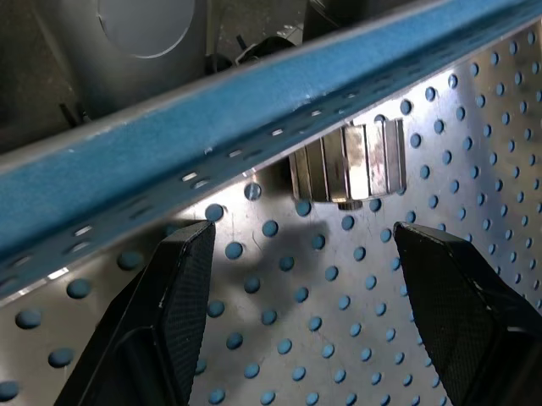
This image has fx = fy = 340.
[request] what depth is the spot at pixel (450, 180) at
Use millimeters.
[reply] 171
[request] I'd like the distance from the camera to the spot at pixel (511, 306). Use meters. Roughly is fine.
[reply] 0.06
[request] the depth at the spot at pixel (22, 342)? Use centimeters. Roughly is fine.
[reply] 9
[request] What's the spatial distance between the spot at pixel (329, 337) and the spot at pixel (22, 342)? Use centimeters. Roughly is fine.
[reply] 11
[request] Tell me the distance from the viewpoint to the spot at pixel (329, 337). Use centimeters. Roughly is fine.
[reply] 14
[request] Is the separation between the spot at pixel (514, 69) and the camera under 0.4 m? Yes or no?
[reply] yes
